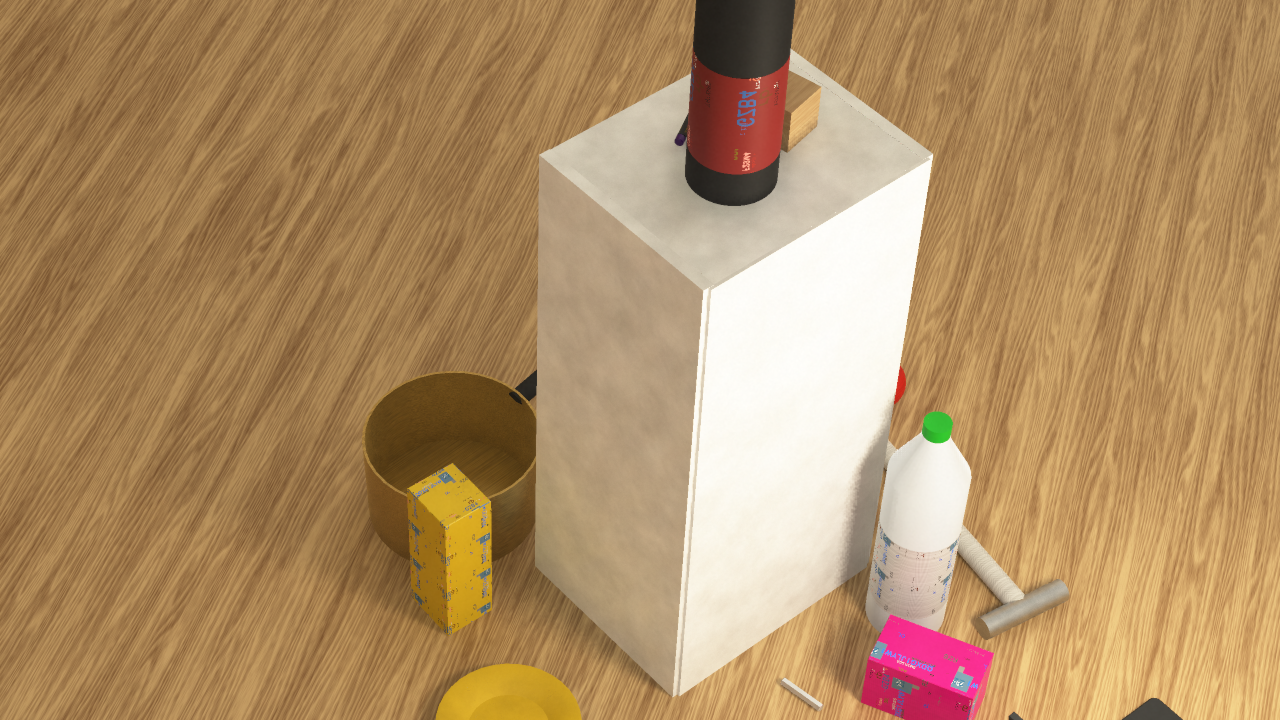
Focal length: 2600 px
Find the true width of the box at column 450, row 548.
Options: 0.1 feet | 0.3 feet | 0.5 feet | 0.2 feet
0.3 feet
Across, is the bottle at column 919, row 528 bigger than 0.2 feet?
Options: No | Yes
Yes
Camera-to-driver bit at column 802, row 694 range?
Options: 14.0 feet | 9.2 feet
9.2 feet
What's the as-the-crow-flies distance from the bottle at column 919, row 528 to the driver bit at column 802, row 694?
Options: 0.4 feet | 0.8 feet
0.8 feet
